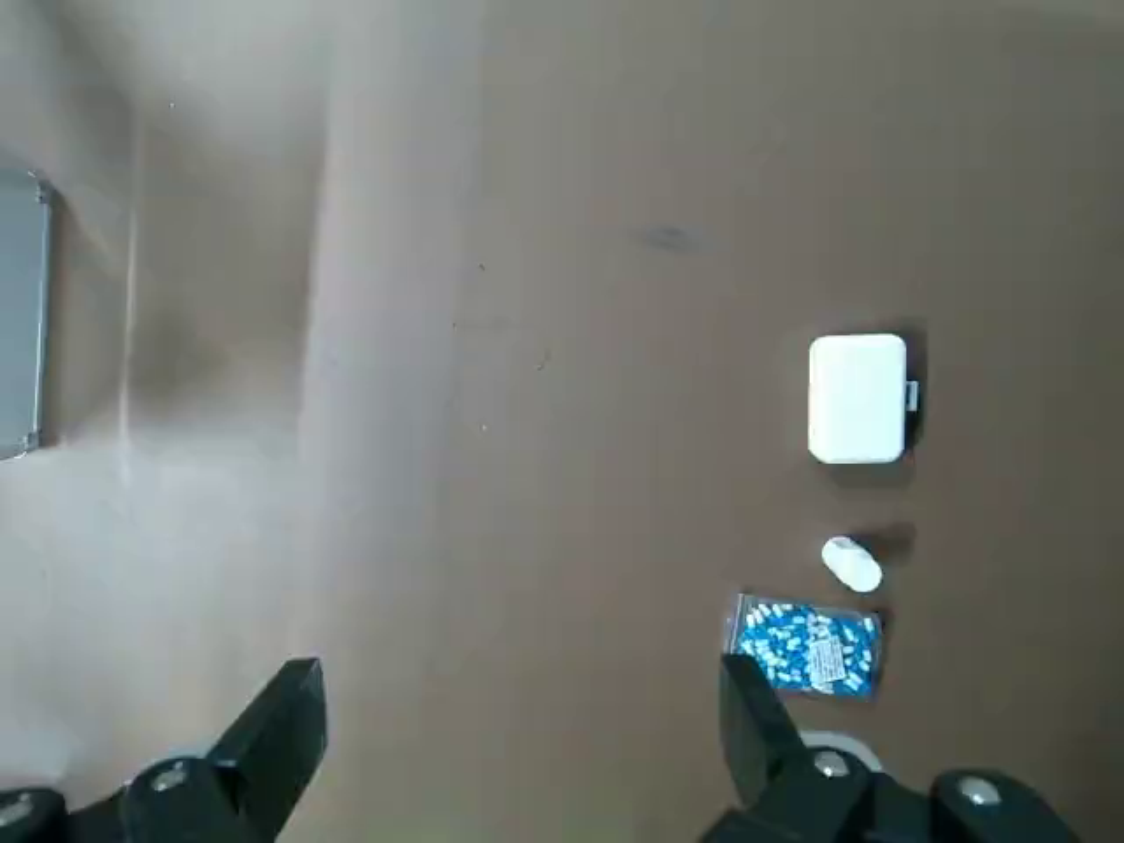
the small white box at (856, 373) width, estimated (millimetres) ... 77
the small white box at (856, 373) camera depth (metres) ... 0.562
